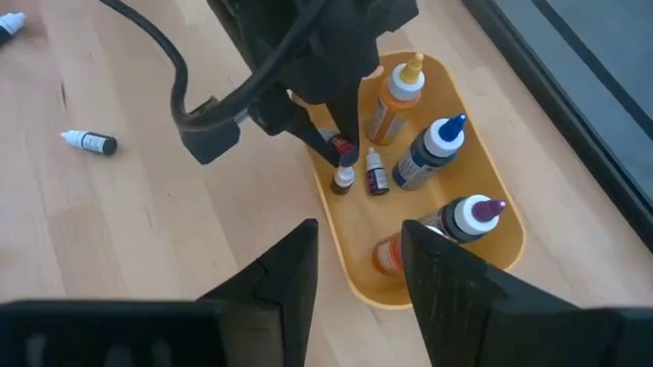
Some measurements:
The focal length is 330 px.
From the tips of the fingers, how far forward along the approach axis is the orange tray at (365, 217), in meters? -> 0.196 m
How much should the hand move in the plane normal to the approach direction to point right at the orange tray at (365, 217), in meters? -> 0.029 m to the right; 0.091 m down
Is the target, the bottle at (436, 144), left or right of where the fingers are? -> right
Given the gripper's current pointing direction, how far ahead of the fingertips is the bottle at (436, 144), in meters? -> 0.152 m
